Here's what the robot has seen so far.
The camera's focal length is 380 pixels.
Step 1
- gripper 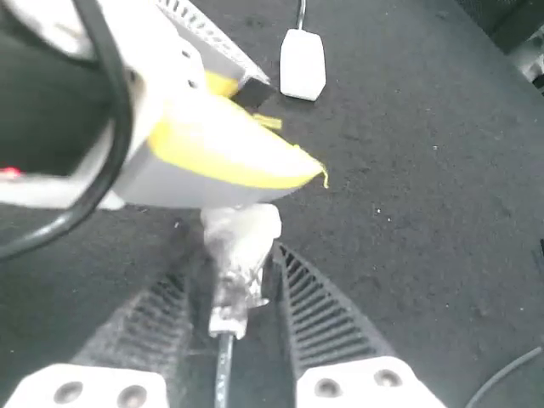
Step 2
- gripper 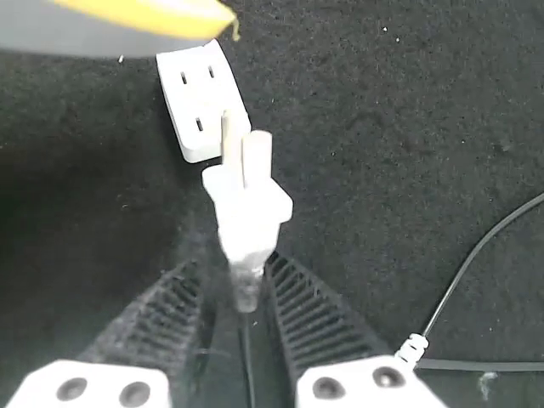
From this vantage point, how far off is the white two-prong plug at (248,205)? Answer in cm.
9.9cm
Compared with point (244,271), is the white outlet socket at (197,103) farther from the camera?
yes
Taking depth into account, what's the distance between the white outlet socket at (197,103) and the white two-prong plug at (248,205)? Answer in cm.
7.3cm
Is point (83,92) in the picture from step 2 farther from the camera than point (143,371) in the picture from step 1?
yes
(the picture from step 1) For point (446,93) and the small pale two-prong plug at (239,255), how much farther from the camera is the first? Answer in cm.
22.4cm
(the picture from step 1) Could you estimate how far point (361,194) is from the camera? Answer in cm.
26.5cm
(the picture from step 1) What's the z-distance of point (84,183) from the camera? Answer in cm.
7.9cm
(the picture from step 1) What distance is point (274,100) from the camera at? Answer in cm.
27.8cm
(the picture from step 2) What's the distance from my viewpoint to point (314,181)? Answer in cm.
18.5cm
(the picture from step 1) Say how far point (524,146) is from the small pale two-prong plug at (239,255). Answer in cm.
32.4cm
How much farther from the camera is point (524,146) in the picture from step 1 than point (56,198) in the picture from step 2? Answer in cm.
17.5cm
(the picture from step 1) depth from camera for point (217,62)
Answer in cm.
12.9cm
